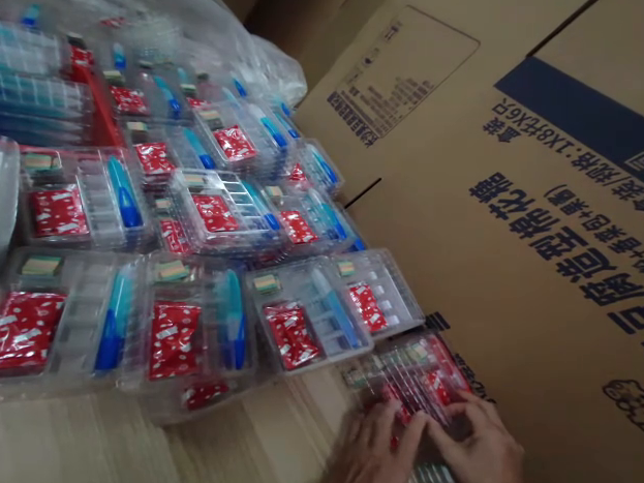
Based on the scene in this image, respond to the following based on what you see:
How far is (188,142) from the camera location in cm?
45.5

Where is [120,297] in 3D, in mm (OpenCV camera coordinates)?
(-187, 69, 305)

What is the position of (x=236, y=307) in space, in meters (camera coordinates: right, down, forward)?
(-0.086, 0.087, 0.331)

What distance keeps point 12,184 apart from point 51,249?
8.2cm

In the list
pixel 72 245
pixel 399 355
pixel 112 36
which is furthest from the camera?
pixel 112 36

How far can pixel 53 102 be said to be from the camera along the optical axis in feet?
1.15

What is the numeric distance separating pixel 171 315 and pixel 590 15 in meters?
1.27

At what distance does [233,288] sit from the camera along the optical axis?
0.34 m

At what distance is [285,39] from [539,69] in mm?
761

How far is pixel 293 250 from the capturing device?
451mm

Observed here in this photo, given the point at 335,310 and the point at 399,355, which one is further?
the point at 399,355

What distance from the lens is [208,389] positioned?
308 millimetres

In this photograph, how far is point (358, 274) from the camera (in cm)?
45.6

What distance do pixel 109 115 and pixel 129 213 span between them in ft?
0.80

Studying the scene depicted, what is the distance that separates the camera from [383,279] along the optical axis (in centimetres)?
46.6

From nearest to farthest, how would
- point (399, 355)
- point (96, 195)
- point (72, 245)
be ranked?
point (72, 245) → point (96, 195) → point (399, 355)

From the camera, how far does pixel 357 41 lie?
640 millimetres

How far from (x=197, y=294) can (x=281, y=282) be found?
101 mm

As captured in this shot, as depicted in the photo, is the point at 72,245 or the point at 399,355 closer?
the point at 72,245

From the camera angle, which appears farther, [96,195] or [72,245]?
[96,195]

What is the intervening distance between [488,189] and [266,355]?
15.69 inches

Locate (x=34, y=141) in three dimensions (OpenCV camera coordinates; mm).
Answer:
(-332, -153, 367)

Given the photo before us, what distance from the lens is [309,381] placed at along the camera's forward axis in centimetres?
42.9
